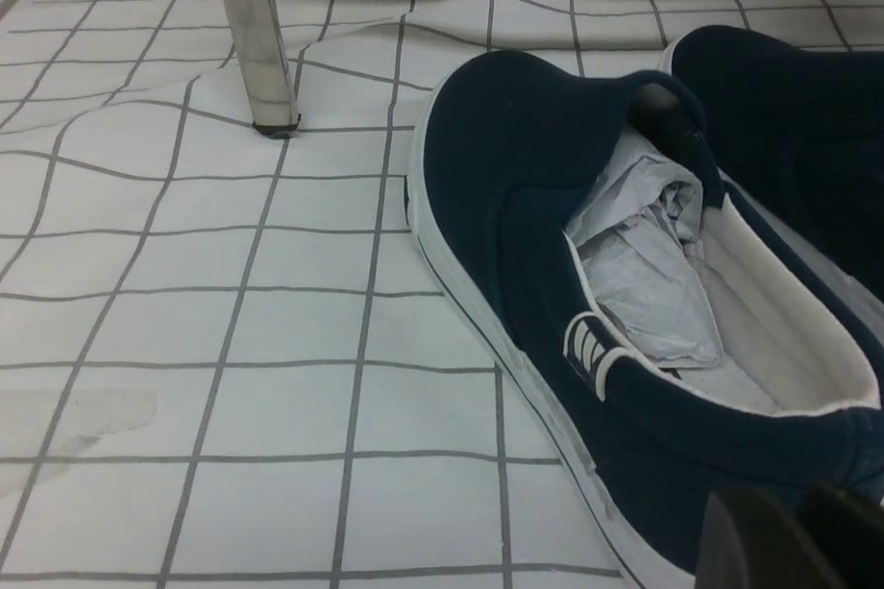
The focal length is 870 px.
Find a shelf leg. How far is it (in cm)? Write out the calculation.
Location: (261, 58)
Edges: (239, 64), (284, 52)
Size in the image = sqrt((284 - 239)^2 + (64 - 52)^2) = 47 px
Physical size ≈ 2.1 cm
Distance = focal length * physical size / size in the image = 870 * 2.1 / 47 = 38.9 cm
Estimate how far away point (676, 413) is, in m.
0.194
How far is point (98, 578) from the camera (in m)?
0.240
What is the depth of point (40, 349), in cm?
30.5
